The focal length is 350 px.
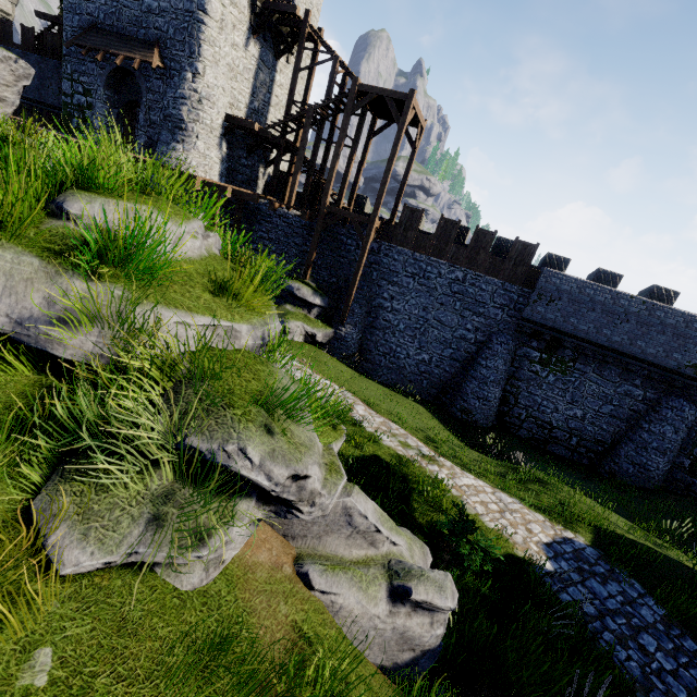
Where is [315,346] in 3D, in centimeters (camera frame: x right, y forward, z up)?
(-196, 2059, 10)

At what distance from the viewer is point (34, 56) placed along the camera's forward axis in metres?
22.5

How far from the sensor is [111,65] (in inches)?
739

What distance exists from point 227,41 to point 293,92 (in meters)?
3.97

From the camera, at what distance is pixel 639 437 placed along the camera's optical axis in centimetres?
1692

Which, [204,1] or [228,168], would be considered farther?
[228,168]

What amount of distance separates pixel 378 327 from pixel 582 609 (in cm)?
1562

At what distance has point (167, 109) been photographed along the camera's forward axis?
59.8 ft

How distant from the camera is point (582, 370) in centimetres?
1794

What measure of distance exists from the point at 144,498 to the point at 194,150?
20696 millimetres

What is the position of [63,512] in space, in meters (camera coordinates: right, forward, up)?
(-2.00, 2.45, -1.15)

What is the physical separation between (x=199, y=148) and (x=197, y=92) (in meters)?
2.52

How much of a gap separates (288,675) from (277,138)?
24024 mm

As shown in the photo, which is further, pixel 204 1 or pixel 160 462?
pixel 204 1

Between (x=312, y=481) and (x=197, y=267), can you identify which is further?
(x=197, y=267)

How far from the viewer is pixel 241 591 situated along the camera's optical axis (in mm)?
3084

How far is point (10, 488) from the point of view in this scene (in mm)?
2578

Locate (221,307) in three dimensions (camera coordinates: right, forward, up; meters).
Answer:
(-1.70, 4.68, 0.55)

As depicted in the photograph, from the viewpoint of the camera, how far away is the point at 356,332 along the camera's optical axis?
2070cm

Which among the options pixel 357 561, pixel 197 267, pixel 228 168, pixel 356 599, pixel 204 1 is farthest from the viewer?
pixel 228 168

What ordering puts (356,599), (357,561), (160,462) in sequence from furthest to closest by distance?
(357,561) > (356,599) > (160,462)

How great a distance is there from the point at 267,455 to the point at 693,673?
9.92 meters

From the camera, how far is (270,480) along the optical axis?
2.77 m
